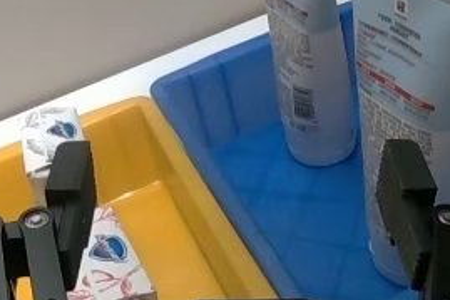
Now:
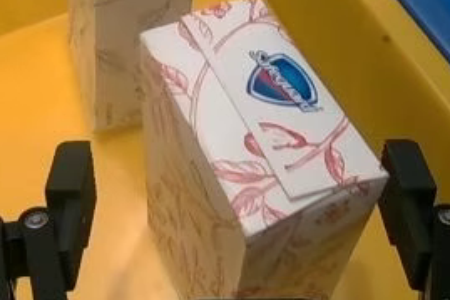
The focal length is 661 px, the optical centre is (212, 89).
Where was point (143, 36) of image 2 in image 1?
hidden
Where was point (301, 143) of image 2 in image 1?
[111, 278]
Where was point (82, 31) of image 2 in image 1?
hidden
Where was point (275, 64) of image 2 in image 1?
[108, 240]
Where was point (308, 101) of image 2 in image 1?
[121, 257]
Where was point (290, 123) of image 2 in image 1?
[108, 268]
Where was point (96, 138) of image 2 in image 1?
out of view
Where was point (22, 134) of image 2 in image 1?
out of view
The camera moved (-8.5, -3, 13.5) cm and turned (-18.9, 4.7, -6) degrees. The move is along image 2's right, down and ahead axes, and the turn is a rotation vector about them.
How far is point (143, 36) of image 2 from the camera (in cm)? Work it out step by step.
Same point in image 1: hidden, so can't triangulate
Depth by eye: about 16.2 cm
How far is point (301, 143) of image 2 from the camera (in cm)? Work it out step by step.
Same point in image 1: (111, 278)
Lens distortion: small
Corrected for the turn = (111, 278) rotated by (18.9, -4.7, 6) degrees = (51, 42)
Shift in x = 51 - 301 = -250 px
Pixels from centre = 51 - 212 = -161 px
Depth = (focal length * move right - pixels from centre * move ahead) / shift = (661 * (-8.5) - (-161) * 13.5) / (-250) = (-5618.5 - (-2173.5)) / (-250) = -3445 / (-250) = 13.8 cm
